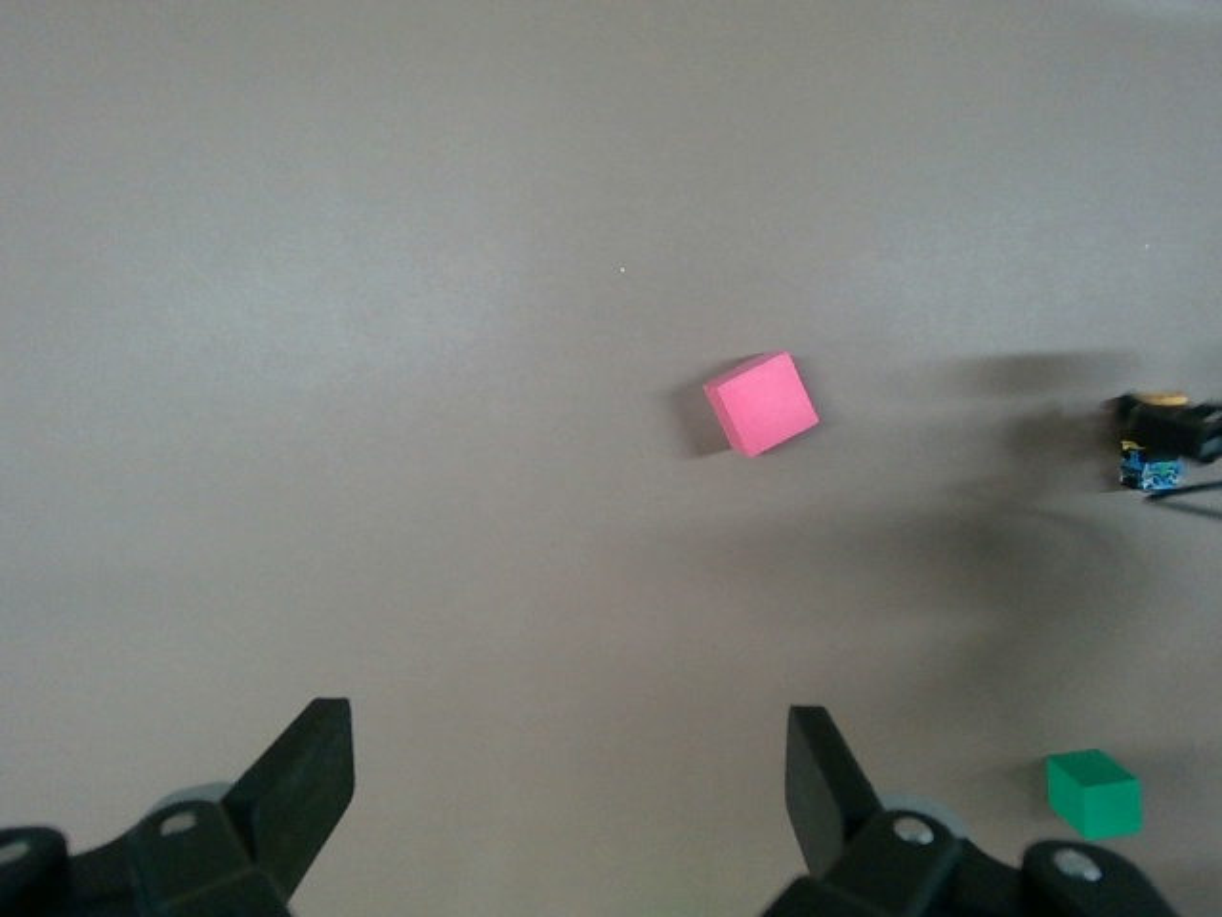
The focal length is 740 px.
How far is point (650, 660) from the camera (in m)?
0.635
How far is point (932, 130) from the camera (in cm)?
58.3
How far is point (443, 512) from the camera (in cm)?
60.8
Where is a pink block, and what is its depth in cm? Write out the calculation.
Location: (760, 402)
Endpoints: (743, 366), (781, 443)
Apparent span = sqrt((781 - 743)**2 + (443 - 366)**2) = 86 px
True span ~ 6.4 cm
Depth = focal length * true span / apparent span = 740 * 6.4 / 86 = 55.1 cm
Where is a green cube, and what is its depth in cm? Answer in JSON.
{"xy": [1093, 791], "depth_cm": 61.6}
